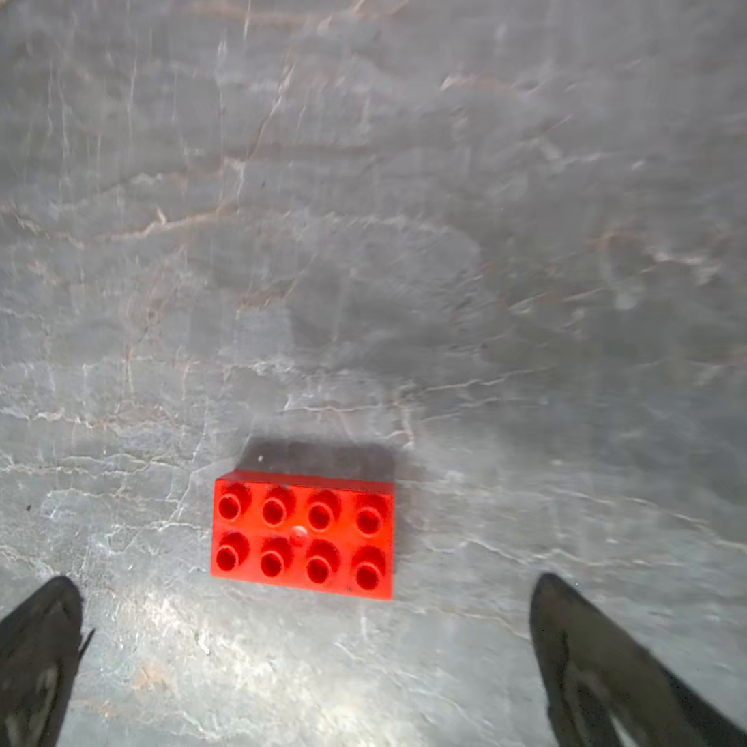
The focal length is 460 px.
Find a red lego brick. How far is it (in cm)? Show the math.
Pixel: (299, 532)
Endpoints: (212, 528), (393, 542)
Size in pixels = √((393 - 212)² + (542 - 528)²) = 182 px
Physical size ≈ 6.4 cm
Depth = focal length × physical size / size in pixels = 460 × 6.4 / 182 = 16.2 cm
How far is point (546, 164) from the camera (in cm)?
17.0
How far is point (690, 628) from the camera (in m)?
0.146
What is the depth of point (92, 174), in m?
0.214
